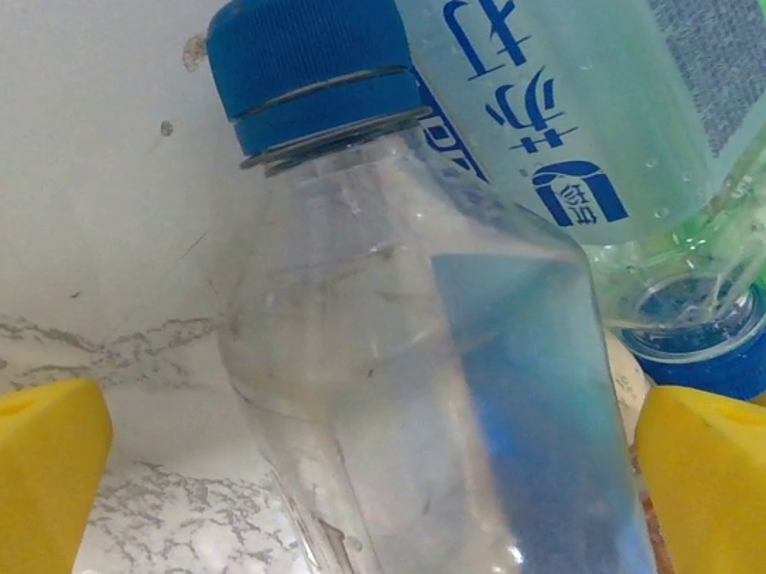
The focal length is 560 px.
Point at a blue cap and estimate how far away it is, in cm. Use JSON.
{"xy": [305, 28], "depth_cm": 7.5}
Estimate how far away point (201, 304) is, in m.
0.106
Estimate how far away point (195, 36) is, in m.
0.104
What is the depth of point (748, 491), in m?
0.069
